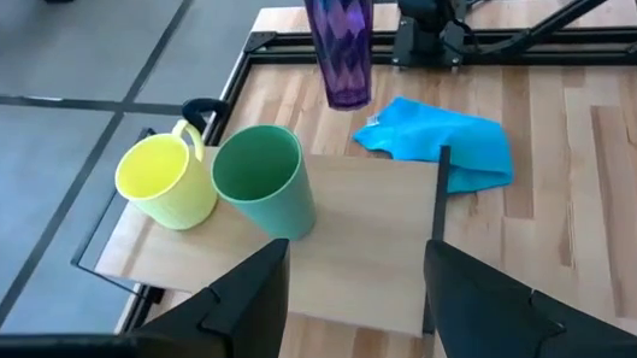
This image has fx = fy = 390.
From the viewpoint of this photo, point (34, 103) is 248.2 cm away.
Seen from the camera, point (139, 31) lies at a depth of 266.1 cm.
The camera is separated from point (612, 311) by 46.2 cm.
